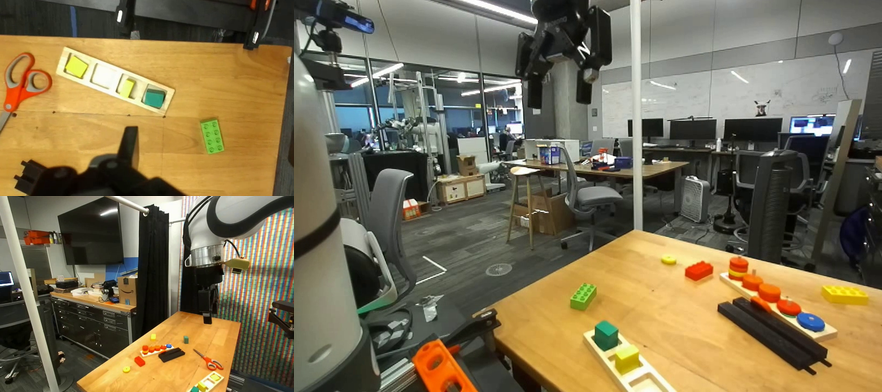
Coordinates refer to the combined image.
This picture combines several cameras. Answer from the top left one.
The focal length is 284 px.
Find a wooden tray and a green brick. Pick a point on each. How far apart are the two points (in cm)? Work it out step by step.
Wooden tray: pixel (111, 91), depth ≈ 52.9 cm
Green brick: pixel (211, 136), depth ≈ 53.5 cm
Gap across the image ≈ 20.6 cm
Depth gap = 53.5 - 52.9 = 0.6 cm
Distance = √(gap across the image² + depth gap²) = √(20.6² + 0.6²) = 20.6 cm
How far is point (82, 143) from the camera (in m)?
0.560
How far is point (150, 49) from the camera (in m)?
0.519
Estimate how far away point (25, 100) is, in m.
0.540
